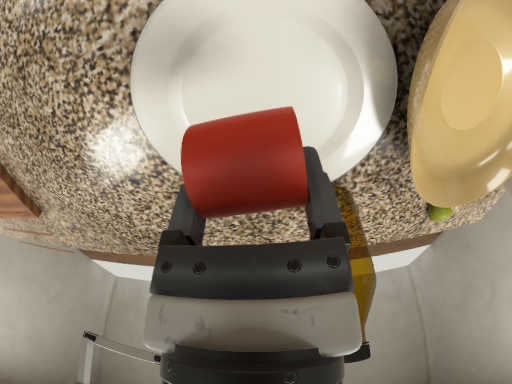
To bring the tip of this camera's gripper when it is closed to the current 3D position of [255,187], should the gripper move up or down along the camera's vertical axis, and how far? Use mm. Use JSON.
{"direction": "down", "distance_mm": 17}

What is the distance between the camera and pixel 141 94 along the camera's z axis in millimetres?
166

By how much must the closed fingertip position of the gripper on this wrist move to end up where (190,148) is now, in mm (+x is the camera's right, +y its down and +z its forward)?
(-28, 0, -40)

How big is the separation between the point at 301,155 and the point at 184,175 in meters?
0.05

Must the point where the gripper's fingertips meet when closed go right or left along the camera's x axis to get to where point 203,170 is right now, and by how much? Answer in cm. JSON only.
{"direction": "left", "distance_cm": 2.1}

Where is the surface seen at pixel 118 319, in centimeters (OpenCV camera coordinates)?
(-289.5, 268.4, 326.4)

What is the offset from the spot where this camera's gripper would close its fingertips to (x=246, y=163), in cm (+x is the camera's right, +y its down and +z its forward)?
(-0.3, 0.8, -4.4)

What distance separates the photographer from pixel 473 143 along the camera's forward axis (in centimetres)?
18.5

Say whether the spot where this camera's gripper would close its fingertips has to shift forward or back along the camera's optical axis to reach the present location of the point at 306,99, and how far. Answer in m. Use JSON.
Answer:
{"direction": "forward", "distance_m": 0.053}

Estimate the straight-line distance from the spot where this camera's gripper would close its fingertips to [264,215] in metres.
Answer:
0.21

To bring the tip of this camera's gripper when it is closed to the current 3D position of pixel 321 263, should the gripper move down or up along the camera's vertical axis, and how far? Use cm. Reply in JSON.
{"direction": "down", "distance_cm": 4.2}

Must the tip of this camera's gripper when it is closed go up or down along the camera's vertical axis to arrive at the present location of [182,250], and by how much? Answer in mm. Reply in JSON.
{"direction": "down", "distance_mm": 40}

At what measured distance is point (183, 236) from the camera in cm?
8.9

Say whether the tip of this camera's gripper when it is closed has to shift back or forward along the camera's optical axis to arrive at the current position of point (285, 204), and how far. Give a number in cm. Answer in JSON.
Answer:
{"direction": "back", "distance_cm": 3.3}

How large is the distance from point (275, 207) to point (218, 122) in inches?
1.88

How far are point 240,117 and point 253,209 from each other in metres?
0.04

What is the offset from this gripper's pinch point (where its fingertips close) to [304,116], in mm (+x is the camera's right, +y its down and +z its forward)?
(49, -55, 67)

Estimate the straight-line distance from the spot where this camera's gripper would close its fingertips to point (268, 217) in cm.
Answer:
21.5

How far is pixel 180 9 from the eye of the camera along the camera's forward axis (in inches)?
4.43

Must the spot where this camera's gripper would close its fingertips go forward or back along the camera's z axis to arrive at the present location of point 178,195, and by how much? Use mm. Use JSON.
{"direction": "back", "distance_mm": 24}
